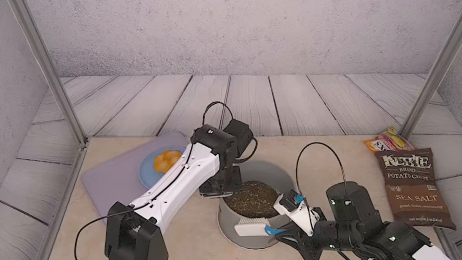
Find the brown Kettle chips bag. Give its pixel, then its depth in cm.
(416, 201), 103.0 cm
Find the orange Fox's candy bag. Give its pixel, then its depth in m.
(390, 141), 1.175 m
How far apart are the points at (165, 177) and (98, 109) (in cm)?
70.9
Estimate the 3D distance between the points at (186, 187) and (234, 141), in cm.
13.9
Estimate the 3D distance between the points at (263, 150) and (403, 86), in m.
0.500
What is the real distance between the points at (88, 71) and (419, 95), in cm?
107.3
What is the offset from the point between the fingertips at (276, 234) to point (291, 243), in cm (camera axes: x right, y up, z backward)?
2.9, -1.3, 3.0
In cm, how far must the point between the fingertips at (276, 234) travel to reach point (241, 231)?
10.0
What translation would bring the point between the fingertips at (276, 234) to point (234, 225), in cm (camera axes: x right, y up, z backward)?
-9.0, 0.8, -7.0
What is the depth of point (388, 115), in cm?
120.7
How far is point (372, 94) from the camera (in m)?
1.132
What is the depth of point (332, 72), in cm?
106.9
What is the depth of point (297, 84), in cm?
110.3
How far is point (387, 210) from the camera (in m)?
1.038
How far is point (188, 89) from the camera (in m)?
1.116
